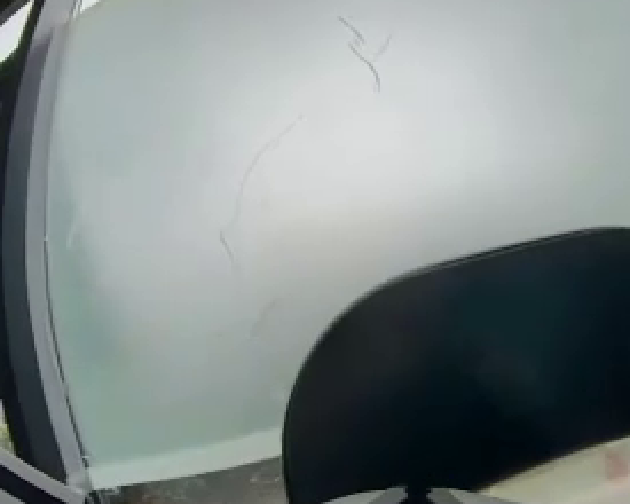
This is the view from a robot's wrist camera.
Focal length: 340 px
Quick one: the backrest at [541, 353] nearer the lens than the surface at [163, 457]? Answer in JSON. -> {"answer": true}
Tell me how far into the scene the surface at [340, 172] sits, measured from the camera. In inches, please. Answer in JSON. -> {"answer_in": 23.2}
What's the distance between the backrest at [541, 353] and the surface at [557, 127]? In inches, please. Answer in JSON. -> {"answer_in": 19.6}
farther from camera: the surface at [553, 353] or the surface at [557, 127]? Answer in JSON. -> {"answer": "surface at [557, 127]"}
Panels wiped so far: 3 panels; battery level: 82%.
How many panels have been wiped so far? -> 3 panels
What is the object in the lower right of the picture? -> A dark chair backrest
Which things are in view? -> A dark backrest, a frosted panel with thin dark marks, and a grey frame are in view.
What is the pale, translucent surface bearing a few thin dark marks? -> A frosted panel
